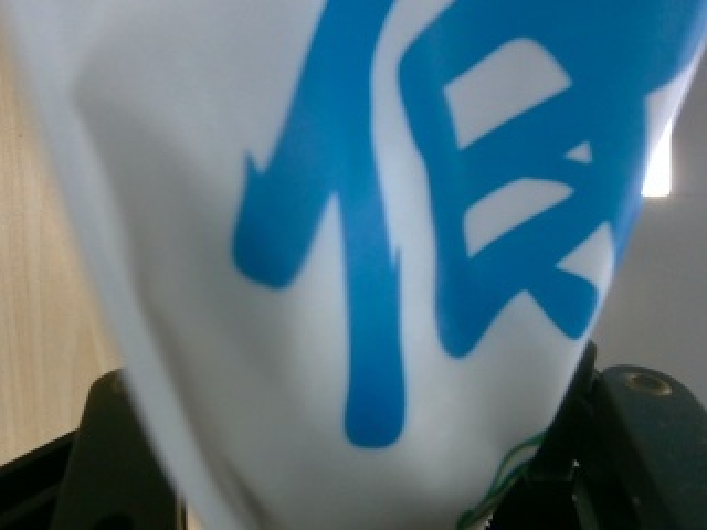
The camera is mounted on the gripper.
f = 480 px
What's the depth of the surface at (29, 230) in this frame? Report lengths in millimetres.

152 mm or so.

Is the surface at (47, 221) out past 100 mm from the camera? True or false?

true

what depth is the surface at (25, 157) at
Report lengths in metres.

0.151 m, roughly.

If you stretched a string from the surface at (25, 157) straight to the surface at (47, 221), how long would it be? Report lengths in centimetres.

Approximately 2.3 cm.

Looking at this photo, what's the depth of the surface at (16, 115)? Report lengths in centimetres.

The camera is 14.8 cm from the surface at (16, 115).

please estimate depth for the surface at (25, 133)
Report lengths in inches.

It's 6.0 in away.

